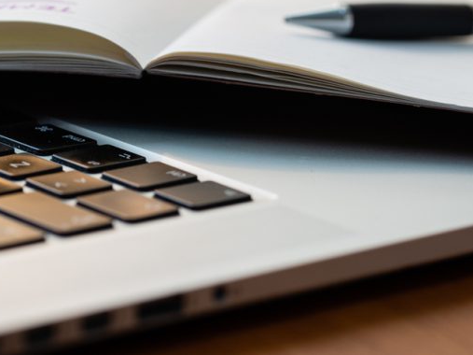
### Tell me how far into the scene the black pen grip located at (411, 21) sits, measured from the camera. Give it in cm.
~45.9 cm

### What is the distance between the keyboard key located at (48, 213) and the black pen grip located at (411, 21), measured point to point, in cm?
~14.1 cm

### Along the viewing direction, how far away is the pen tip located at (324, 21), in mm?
~452 mm

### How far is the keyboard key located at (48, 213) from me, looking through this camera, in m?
~0.361 m

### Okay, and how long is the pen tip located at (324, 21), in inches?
~0.7 in

